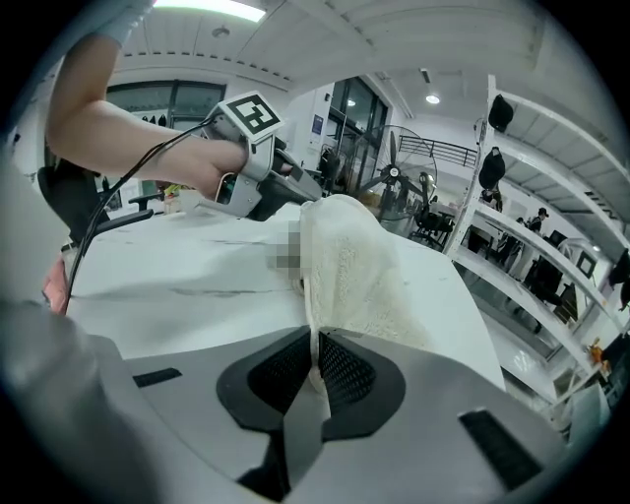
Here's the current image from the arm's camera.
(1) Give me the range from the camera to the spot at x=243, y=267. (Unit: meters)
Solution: 0.188
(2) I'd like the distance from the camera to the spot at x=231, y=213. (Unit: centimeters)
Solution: 15.8
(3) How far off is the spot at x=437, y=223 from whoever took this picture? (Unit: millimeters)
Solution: 1842
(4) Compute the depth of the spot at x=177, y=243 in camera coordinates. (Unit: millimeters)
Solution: 199
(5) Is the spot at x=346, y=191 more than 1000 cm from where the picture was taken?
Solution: Nope
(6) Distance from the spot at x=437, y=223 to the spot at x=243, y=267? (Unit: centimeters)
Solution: 257.6
